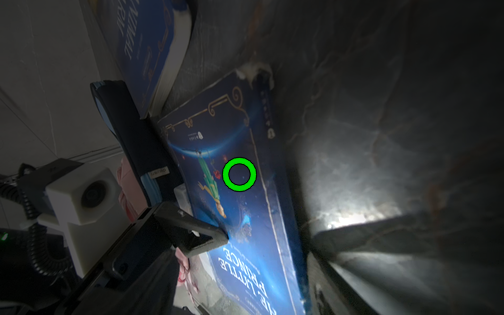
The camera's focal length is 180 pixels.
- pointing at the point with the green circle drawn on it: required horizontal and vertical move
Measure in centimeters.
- 0.1 cm left, then 3.2 cm up
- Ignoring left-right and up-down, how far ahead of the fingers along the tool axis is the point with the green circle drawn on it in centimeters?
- 2.7 cm
